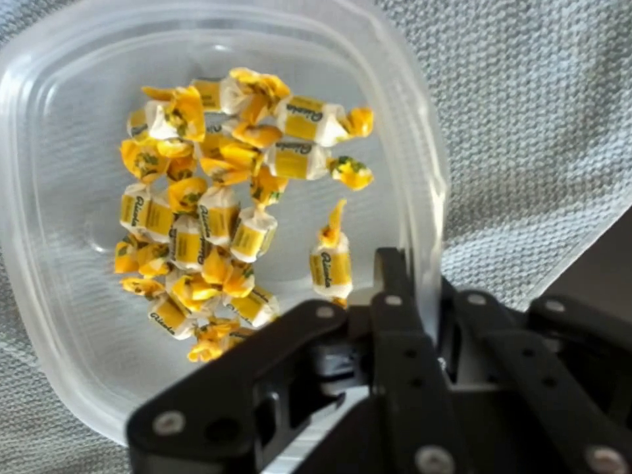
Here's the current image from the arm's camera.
Input: i need the depth for the candy at (216,217)
In cm, please.
Output: 19.2 cm
Input: Work out how far the point at (502,364) is from the camera's viewpoint. In cm, please.
Output: 9.6 cm
Input: Tell me how far into the scene the point at (353,337) sits, measured from the camera. In cm, please.
Output: 12.1 cm
